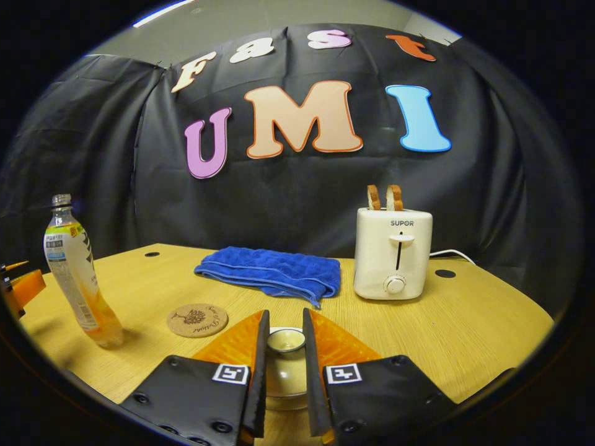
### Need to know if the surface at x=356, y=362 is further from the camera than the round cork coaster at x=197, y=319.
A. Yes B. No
B. No

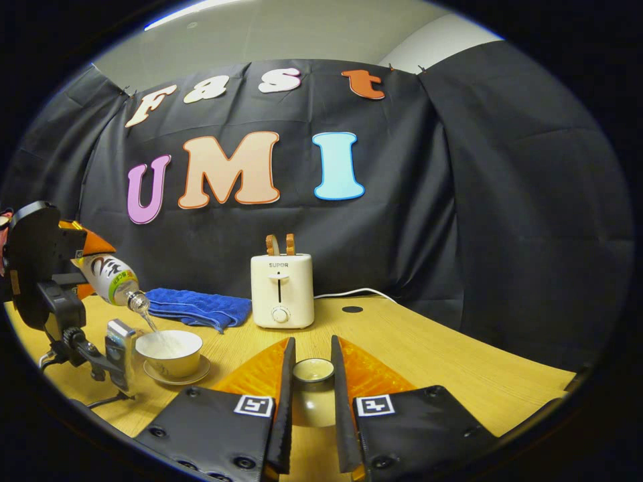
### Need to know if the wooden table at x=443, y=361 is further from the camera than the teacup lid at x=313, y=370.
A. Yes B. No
A. Yes

